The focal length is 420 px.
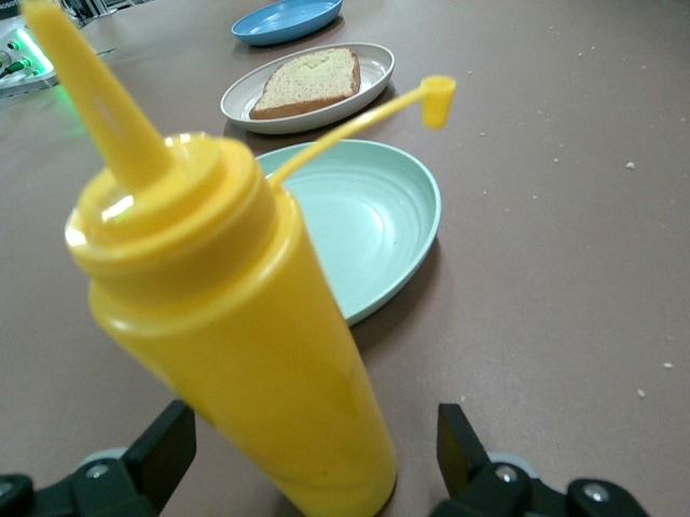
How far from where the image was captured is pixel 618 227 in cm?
24.3

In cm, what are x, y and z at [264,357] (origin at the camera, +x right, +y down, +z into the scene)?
(-1.6, 1.8, 7.9)

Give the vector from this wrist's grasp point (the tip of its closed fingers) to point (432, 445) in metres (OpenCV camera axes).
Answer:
(0.048, 0.020, 0.015)

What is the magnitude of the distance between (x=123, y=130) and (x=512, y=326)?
196 mm

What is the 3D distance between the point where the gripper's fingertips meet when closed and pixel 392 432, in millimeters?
42

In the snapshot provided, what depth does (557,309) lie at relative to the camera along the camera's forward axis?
0.213 m

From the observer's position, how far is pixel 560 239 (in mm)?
247

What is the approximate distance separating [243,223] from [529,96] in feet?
1.268

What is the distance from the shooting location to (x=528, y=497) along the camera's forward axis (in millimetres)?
97

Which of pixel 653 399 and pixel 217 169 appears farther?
pixel 653 399

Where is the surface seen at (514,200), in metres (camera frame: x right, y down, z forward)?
(0.112, -0.040, 0.280)

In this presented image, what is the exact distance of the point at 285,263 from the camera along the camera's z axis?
73 mm

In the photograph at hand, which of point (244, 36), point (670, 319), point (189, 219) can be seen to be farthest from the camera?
point (244, 36)

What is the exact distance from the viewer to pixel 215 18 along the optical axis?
920mm

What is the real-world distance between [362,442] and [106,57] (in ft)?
3.420

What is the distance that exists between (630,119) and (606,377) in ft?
0.769

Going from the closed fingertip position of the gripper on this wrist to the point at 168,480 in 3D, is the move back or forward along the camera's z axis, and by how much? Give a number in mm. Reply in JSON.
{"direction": "back", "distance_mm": 36}

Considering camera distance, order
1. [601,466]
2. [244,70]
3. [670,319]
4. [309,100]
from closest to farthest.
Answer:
[601,466] → [670,319] → [309,100] → [244,70]

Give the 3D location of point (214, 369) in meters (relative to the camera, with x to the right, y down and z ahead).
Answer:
(-0.025, 0.020, 0.077)

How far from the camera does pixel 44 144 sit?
57.2 centimetres

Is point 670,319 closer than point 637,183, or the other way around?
point 670,319

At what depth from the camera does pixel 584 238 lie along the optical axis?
9.57 inches

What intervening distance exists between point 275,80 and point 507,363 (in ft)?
1.365

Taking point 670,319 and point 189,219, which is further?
point 670,319

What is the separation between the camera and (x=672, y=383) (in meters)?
0.176

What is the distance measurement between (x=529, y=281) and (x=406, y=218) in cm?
8.8

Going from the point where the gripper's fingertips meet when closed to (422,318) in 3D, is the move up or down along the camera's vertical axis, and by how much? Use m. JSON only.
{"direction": "up", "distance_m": 0.028}
